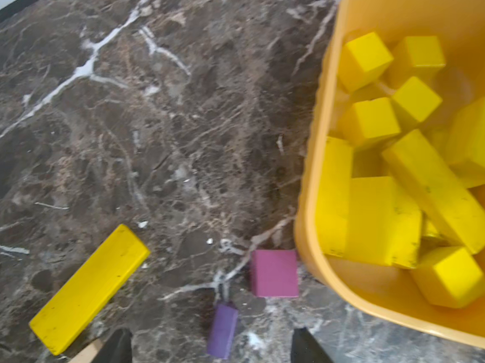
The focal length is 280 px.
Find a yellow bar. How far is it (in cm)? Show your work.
Position in the image: (86, 292)
Endpoints: (73, 275), (105, 304)
Apparent span = √((105 − 73)² + (304 − 275)²) = 43 px
Physical span ≈ 3.1 cm
Depth = focal length × physical span / apparent span = 280 × 3.1 / 43 = 20.2 cm
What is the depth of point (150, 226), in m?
0.233
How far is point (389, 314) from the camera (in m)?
0.157
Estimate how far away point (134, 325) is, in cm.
21.4
